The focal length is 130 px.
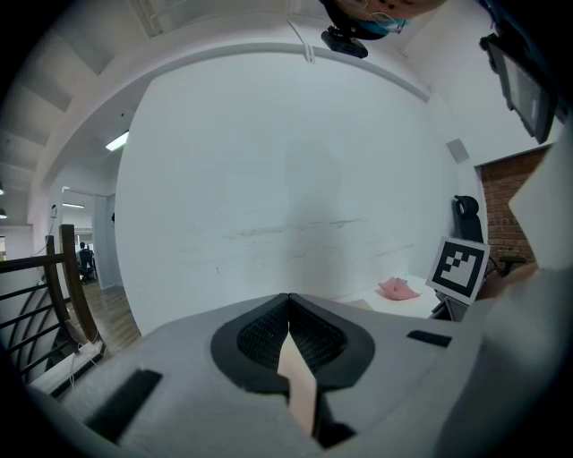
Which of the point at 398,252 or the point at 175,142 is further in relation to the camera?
the point at 398,252

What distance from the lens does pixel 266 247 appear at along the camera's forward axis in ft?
1.474

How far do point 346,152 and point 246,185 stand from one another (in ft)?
1.397

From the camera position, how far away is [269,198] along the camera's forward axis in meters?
0.453

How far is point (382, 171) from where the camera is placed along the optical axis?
513 mm

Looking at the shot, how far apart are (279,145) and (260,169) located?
0.122m

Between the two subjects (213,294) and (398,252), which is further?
(398,252)

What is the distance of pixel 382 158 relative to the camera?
20.30 inches

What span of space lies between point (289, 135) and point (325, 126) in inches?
6.72

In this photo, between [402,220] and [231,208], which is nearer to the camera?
[231,208]

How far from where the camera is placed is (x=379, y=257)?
0.503 metres

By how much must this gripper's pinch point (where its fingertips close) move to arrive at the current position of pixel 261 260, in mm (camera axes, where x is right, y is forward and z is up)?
(-92, 337, -56)

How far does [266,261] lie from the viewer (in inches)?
17.64

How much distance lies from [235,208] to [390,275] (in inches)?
27.97

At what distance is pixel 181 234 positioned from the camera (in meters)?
0.413

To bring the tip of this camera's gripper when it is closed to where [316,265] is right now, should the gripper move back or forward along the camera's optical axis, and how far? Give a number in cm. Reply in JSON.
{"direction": "forward", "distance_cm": 35.9}

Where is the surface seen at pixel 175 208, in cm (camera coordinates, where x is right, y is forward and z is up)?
(-40.9, 41.1, 7.3)

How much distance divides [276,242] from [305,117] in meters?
0.531

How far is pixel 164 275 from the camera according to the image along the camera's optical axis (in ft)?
1.315

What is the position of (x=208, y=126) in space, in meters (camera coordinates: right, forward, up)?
(-0.318, 0.424, 0.415)

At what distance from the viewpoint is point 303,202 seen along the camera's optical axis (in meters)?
0.466

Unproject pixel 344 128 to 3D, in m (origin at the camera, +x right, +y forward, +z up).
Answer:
(0.256, 0.493, 0.448)

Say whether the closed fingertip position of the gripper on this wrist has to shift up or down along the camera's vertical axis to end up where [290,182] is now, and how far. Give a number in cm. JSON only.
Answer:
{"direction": "up", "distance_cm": 21.5}

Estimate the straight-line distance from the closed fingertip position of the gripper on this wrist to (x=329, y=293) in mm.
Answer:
439

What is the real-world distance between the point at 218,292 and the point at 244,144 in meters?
0.548
